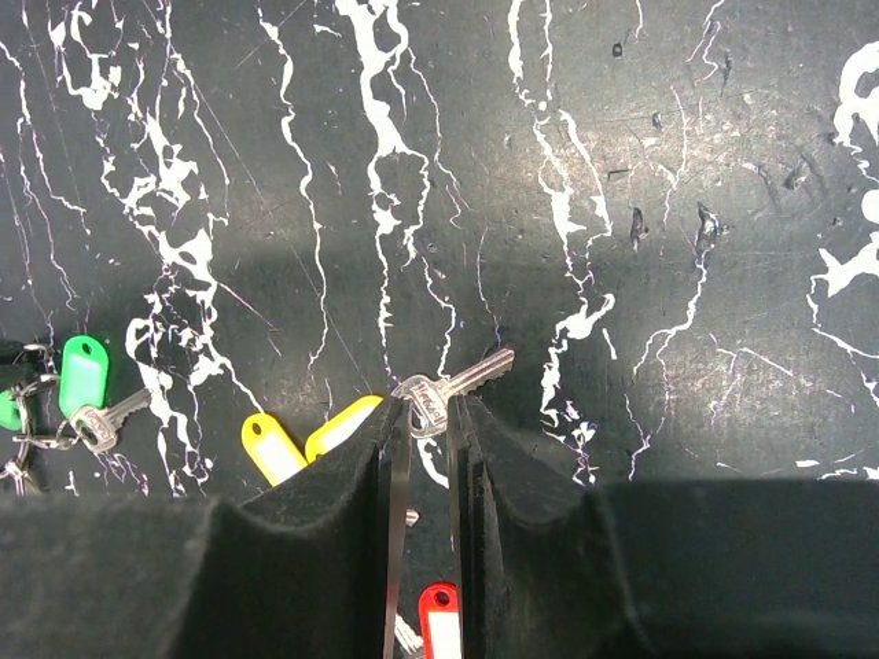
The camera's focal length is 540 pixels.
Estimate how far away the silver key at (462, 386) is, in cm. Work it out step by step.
Actual size ≈ 4.4 cm
Edge pixels: (415, 410), (513, 361)
Apparent size = √((513 - 415)² + (410 - 361)²) = 110 px
Distance from the camera = focal length · actual size / apparent size = 540 · 4.4 / 110 = 21.6 cm
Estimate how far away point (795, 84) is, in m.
0.158
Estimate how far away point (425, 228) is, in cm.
19.9
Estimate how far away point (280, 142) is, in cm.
20.9
